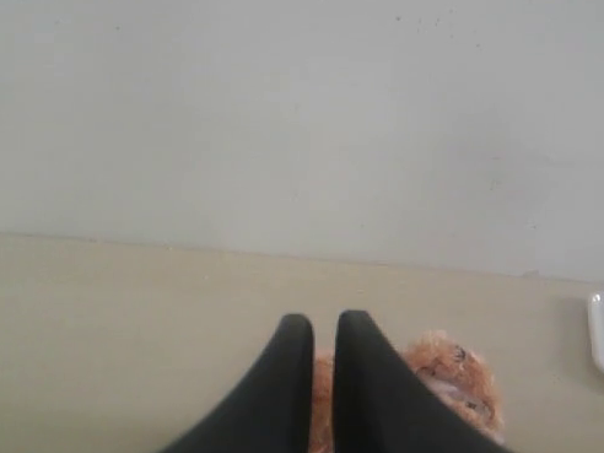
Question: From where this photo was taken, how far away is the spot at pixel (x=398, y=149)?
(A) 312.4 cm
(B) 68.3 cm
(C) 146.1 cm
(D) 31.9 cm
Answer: (B)

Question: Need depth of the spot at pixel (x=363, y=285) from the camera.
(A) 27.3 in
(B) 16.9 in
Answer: (A)

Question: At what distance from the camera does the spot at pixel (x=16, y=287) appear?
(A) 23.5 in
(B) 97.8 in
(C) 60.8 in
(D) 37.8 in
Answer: (A)

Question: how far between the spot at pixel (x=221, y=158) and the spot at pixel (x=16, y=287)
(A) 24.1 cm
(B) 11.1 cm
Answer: (A)

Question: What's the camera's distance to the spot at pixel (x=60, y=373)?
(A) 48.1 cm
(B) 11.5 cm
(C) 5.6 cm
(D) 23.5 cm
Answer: (A)

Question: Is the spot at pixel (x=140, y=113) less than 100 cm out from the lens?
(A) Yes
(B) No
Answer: (A)

